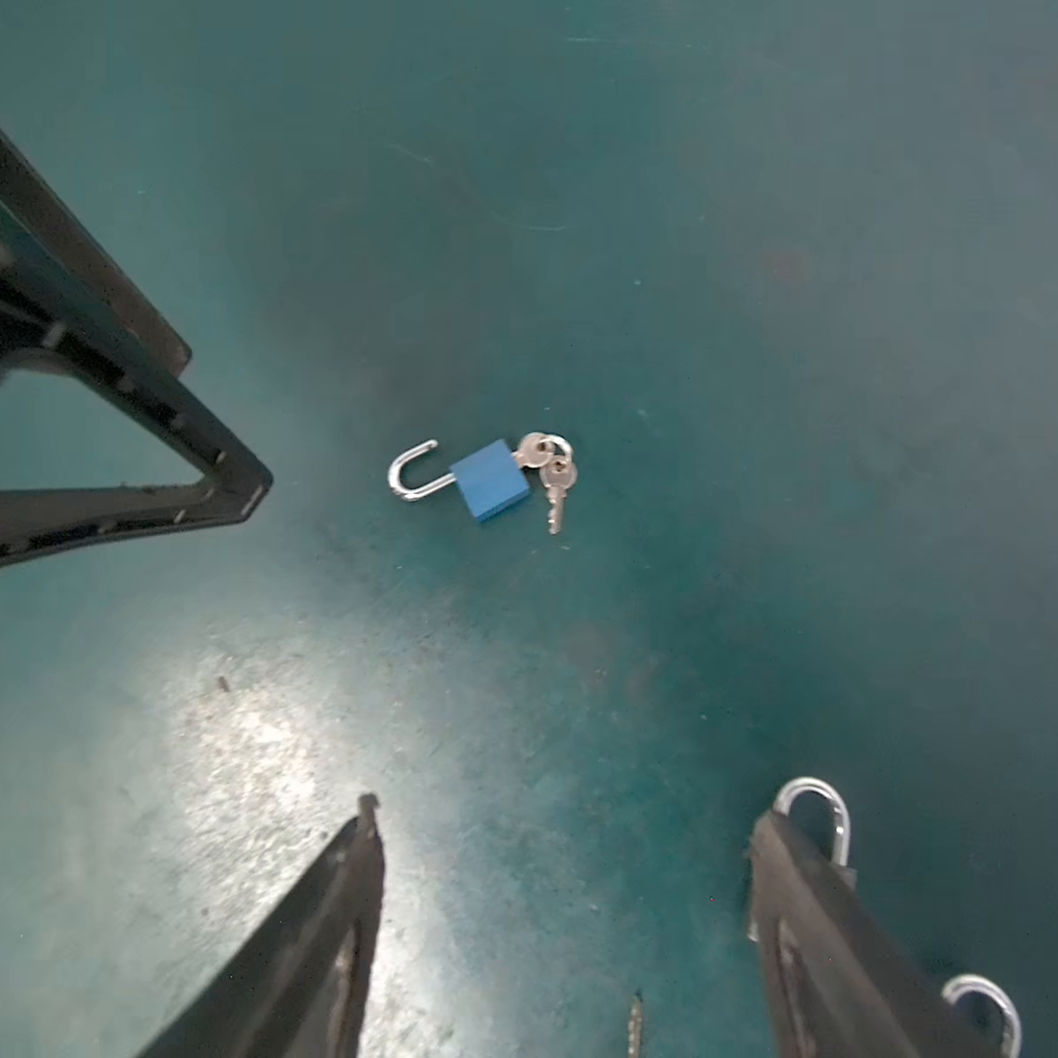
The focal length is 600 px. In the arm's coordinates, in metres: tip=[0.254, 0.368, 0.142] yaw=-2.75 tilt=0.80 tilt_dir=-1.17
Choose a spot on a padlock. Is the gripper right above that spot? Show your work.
Padlock: at (489, 481)
Spot straight below the gripper: (566, 783)
Gap right in the picture ≈ -0.029 m
Gap up in the picture ≈ 0.104 m
Picture right, in the arm's axes = (cos(yaw), sin(yaw)) = (cos(-2.75), sin(-2.75)) = (-0.924, -0.382)
Picture up, in the arm's axes = (-sin(yaw), cos(yaw)) = (0.382, -0.924)
Move = gap right · picture right + gap up · picture up = -0.029 · (-0.924, -0.382) + 0.104 · (0.382, -0.924) = (0.067, -0.085) m
New position = tip + move = (0.254, 0.368) + (0.067, -0.085) = (0.321, 0.283) m
Distance to move = √(0.067² + (-0.085)²) = 0.108 m
Lined up (within 0.02 m)? 0.108 ≥ 0.02, so no
